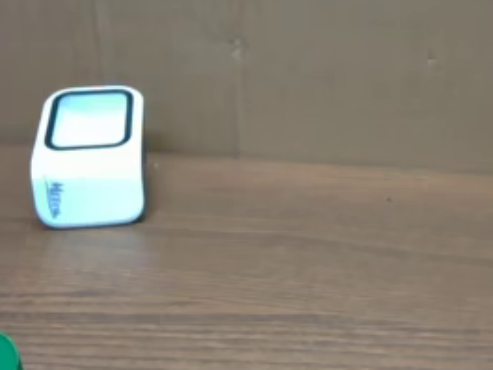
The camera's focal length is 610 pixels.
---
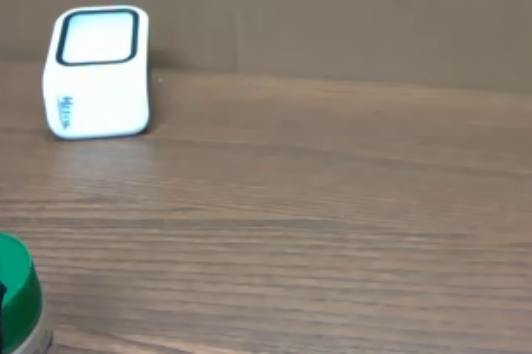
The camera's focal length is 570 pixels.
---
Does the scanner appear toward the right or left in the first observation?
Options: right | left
left
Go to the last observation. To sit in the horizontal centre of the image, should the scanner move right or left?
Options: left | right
right
